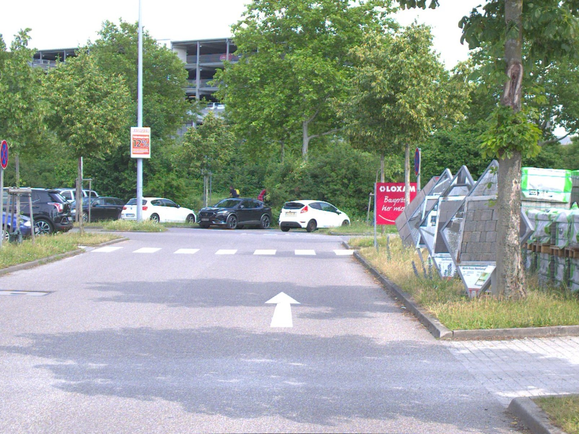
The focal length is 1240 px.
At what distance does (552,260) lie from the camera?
1838 centimetres

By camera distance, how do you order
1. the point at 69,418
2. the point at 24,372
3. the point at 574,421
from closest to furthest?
the point at 574,421
the point at 69,418
the point at 24,372

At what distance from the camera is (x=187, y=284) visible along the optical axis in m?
19.9

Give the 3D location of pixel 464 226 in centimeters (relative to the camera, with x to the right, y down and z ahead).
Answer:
(230, 12, 1632)

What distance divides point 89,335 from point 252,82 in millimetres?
63897

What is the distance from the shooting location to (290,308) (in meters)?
16.0

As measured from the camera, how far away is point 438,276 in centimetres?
1735

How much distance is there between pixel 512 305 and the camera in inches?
547

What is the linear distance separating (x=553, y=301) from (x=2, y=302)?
7.23 metres

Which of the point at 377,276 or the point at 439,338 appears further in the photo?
the point at 377,276

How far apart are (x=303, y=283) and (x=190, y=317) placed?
5833 mm

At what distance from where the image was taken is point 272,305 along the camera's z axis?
16556mm

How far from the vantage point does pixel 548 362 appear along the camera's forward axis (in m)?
11.0

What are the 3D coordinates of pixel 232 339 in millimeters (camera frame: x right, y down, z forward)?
(-585, 1245, 12685)

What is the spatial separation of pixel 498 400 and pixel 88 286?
11.3 meters

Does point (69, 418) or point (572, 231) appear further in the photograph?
point (572, 231)

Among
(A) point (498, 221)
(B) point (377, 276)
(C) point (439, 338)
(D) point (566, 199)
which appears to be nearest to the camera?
(C) point (439, 338)

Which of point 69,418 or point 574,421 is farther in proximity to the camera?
point 69,418

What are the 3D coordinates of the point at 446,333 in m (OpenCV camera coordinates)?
(1.64, 1.21, 12.94)

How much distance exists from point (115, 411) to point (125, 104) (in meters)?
27.4

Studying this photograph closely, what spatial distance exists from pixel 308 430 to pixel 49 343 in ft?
15.8

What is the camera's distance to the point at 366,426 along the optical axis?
26.7 feet

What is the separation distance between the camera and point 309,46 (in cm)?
7608
